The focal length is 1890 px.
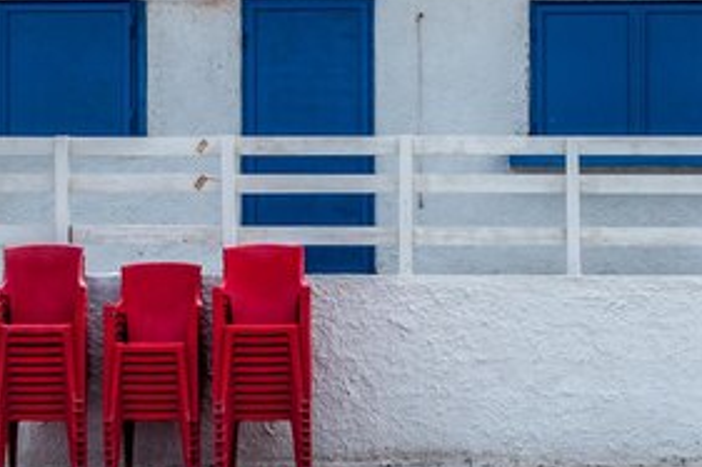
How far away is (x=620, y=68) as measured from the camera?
13.8 meters

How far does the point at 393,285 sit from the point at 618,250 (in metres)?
3.14

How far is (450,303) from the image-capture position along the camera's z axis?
1138 cm

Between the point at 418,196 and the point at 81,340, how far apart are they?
3.51 metres

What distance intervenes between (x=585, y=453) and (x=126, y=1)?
5.14 meters

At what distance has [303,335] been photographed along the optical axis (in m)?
10.8

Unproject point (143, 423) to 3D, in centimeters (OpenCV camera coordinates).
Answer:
(-126, 115, 1152)

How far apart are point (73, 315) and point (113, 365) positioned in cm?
42

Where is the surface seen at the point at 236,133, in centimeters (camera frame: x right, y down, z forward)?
(-85, -74, 1402)

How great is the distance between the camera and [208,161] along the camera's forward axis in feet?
45.8

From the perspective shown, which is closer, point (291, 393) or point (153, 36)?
point (291, 393)

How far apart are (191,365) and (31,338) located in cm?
93

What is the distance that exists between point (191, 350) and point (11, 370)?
1.04m

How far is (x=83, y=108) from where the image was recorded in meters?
14.1

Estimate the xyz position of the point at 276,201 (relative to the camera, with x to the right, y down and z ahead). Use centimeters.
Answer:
(-55, -24, 1406)

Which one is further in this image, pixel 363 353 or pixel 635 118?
pixel 635 118

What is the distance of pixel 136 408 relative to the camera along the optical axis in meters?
11.0

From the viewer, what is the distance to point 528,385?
1135 centimetres

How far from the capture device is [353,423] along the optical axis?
37.4ft

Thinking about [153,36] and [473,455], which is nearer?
[473,455]

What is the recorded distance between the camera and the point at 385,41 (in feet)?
45.8
